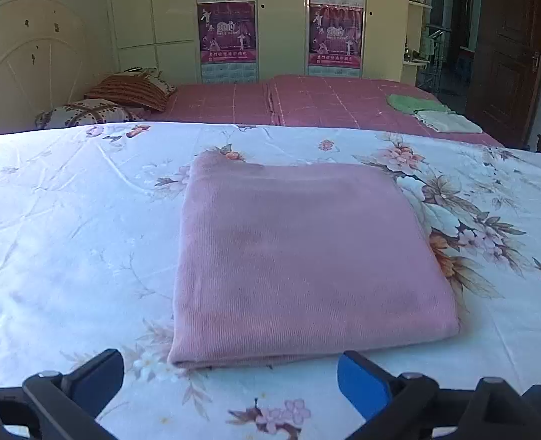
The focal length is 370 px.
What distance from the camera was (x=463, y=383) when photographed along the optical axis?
0.253m

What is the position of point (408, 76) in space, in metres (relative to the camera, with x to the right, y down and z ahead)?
(1.160, -1.210, 2.812)

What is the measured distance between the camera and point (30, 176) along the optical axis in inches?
19.05

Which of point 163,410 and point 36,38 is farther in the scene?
point 36,38

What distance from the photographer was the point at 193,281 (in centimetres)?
28.7

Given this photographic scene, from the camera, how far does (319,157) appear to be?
564 mm

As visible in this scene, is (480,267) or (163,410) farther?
(480,267)

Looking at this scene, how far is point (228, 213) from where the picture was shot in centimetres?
35.2

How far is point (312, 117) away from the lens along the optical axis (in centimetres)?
143.1

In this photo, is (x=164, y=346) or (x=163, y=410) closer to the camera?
(x=163, y=410)

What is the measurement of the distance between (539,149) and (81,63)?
9.644ft

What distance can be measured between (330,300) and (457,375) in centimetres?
12.8

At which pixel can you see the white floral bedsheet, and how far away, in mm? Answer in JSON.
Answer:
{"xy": [7, 248], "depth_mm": 358}

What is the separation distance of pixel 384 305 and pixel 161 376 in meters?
0.186

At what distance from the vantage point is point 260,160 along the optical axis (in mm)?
548

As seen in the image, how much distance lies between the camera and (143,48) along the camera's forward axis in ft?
7.561

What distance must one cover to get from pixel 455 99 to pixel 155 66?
3.351 meters

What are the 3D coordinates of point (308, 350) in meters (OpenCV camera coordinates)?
(0.029, 0.094, 0.259)
